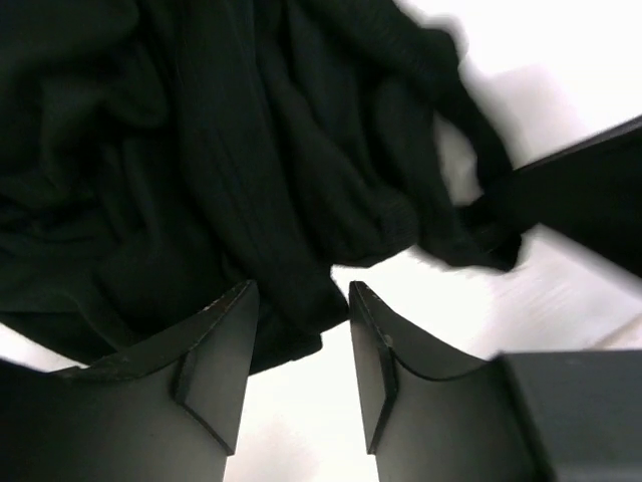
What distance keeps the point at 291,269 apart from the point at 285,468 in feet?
0.352

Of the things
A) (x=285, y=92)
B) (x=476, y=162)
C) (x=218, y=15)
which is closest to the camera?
(x=218, y=15)

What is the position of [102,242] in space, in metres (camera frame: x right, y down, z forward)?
(-0.084, -0.002, 0.154)

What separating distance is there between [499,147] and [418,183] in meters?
0.059

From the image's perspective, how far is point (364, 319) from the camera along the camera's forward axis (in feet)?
0.354

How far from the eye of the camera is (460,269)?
21.3 cm

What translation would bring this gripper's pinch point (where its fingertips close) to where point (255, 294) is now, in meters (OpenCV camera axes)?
(-0.018, 0.002, 0.001)

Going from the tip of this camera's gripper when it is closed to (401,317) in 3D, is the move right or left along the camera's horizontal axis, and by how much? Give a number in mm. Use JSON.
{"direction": "right", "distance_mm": 28}

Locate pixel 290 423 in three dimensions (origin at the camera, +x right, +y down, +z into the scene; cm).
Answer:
(-1.1, 8.8, 19.4)

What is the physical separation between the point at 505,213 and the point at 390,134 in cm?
6.9

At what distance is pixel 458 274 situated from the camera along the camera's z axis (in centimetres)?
21.3

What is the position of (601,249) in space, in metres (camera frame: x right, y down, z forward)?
(0.116, 0.001, 0.156)

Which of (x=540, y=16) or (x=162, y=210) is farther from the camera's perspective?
(x=540, y=16)

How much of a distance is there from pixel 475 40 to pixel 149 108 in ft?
0.544

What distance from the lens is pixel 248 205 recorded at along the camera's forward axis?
0.151 meters

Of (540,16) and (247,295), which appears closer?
(247,295)

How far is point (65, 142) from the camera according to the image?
0.441ft

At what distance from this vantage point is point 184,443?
0.240ft

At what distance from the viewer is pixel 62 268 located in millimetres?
150

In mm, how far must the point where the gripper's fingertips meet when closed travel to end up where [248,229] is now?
31

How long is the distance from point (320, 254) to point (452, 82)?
9.4cm

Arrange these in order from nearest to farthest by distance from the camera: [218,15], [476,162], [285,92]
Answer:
[218,15], [285,92], [476,162]

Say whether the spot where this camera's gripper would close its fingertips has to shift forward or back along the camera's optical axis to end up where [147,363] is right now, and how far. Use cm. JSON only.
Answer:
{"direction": "back", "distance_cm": 7.6}

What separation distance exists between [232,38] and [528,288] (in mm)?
204

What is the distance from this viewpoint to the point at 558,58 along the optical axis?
0.218m

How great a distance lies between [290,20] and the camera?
15.2 centimetres

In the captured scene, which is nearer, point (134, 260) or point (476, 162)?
point (134, 260)
